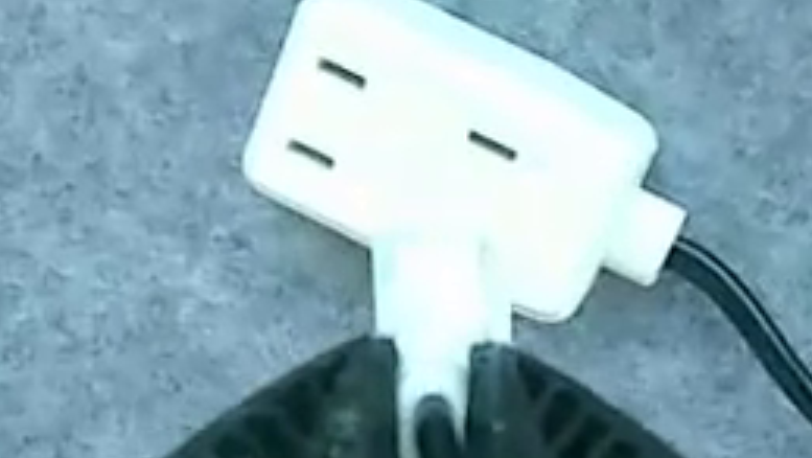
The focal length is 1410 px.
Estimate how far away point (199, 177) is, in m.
0.22
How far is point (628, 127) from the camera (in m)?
0.18
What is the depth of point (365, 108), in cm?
18.4
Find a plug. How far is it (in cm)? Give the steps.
Position in the image: (406, 127)
Edges: (276, 66), (665, 255)
Span in pixels = √((665 - 276)² + (255 - 66)²) = 432 px
Actual span ≈ 5.7 cm
Distance = focal length × actual span / span in pixels = 1410 × 5.7 / 432 = 18.6 cm
